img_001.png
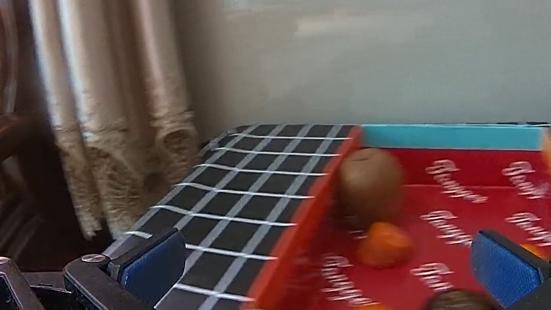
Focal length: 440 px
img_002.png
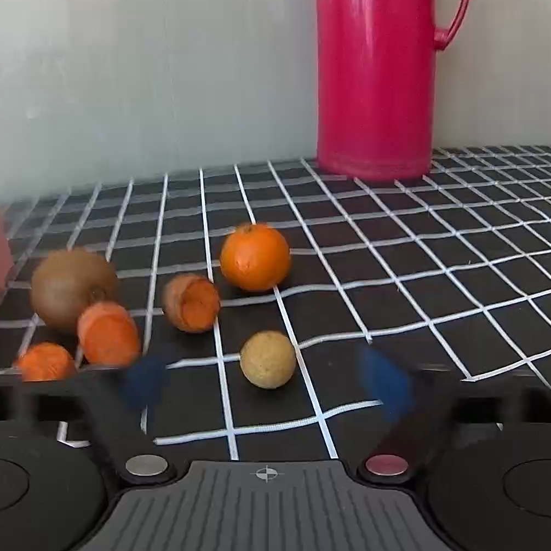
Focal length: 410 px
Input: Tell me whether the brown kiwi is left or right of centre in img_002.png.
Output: left
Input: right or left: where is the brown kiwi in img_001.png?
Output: right
